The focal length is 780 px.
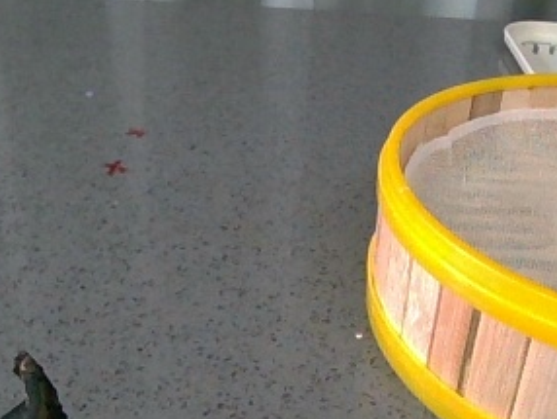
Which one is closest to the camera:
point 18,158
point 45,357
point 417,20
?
point 45,357

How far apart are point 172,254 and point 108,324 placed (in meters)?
0.056

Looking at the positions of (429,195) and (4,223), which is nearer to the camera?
(429,195)

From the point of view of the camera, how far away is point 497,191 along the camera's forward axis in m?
0.356

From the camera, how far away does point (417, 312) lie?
0.871 feet

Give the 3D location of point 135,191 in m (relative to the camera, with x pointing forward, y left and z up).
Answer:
(0.412, 0.074, 0.009)

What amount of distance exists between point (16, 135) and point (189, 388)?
0.821 ft

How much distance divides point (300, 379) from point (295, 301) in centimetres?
5.0

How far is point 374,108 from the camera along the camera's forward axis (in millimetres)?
523

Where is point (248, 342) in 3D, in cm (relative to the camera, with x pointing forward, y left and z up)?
(30.4, 1.2, -5.2)

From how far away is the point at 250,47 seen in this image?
0.634 metres

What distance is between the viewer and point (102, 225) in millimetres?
381

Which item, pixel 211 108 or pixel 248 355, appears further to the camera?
pixel 211 108

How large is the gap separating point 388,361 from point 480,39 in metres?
0.457

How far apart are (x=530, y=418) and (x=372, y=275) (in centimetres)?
8.9

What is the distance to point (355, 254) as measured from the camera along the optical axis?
1.188ft

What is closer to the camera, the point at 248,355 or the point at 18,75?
the point at 248,355

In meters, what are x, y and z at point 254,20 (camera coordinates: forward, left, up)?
(0.701, 0.021, 0.166)

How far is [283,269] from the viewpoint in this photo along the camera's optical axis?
1.145ft

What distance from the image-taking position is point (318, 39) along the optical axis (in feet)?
2.168

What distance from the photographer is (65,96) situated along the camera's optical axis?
53.0 cm

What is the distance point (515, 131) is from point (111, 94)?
275mm

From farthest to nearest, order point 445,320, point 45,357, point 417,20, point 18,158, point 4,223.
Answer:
1. point 417,20
2. point 18,158
3. point 4,223
4. point 45,357
5. point 445,320
